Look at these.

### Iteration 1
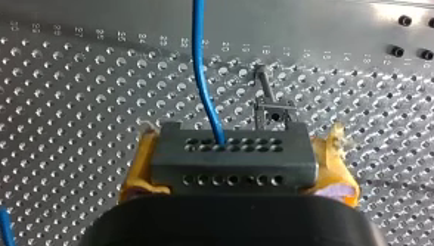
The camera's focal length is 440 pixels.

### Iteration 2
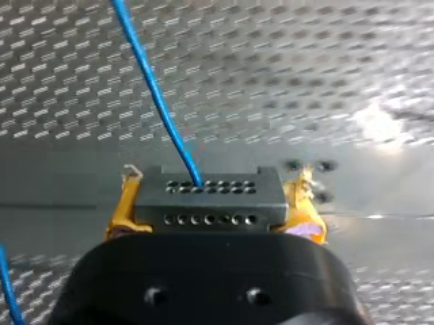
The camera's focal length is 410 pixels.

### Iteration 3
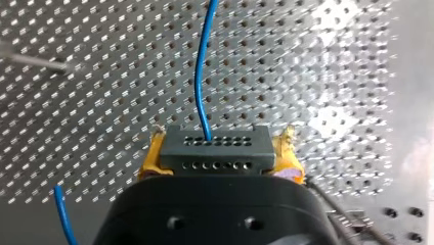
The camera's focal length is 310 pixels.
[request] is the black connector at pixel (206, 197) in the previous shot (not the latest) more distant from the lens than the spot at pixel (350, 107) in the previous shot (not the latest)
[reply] no

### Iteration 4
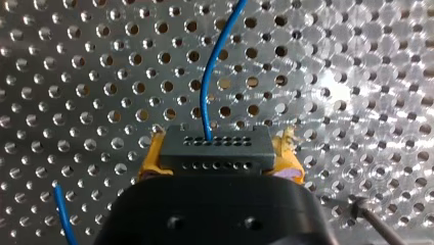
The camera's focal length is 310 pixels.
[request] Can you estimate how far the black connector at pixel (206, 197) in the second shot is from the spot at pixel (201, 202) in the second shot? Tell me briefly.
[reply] ~0.3 cm
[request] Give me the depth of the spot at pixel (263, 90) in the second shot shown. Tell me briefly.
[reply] Estimated at 36.6 cm.
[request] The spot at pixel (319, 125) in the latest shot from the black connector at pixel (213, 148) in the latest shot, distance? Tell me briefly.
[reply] 12.6 cm or so.
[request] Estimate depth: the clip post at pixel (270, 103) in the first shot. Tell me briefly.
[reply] The camera is 32.6 cm from the clip post at pixel (270, 103) in the first shot.
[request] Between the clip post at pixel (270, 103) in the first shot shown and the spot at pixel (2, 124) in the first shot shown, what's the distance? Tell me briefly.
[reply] 29.6 cm
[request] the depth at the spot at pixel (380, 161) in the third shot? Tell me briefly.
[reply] Maybe 34.7 cm.
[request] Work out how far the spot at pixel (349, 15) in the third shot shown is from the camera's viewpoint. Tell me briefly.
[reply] Approximately 33.1 cm.
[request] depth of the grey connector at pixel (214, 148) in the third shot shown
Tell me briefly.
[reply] Estimated at 12.0 cm.
